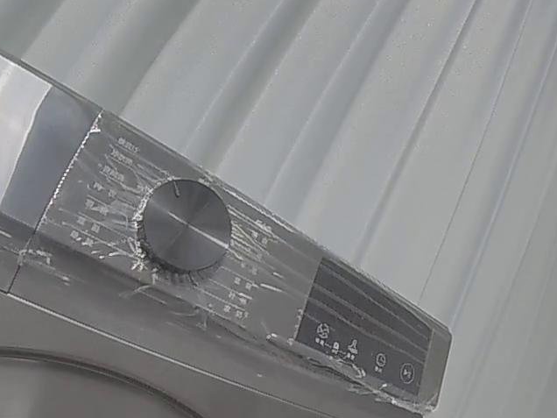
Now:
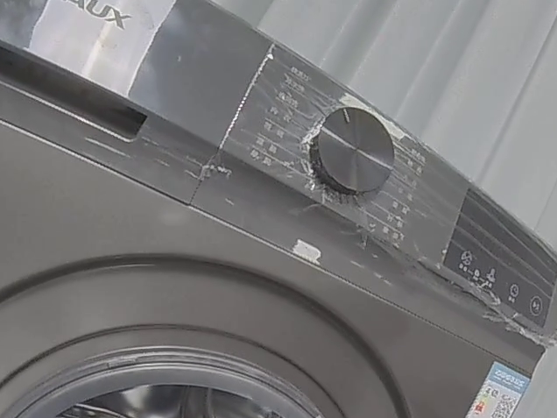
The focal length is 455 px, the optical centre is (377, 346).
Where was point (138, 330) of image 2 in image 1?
out of view
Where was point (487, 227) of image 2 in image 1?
[346, 297]
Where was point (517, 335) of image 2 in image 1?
[388, 405]
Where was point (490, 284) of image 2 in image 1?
[352, 356]
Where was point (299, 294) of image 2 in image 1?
[137, 382]
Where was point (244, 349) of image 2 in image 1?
out of view
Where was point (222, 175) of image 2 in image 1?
[42, 259]
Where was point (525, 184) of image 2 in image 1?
[414, 242]
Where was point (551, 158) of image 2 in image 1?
[438, 214]
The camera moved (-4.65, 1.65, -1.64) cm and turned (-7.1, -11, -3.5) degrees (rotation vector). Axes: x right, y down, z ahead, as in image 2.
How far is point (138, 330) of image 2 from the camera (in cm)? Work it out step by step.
Match in image 1: out of view, so can't triangulate
Depth by eye ≈ 28.5 cm
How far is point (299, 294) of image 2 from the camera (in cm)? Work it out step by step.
Match in image 1: (137, 382)
Lens distortion: too large to triangulate
Depth by eye ≈ 32.3 cm
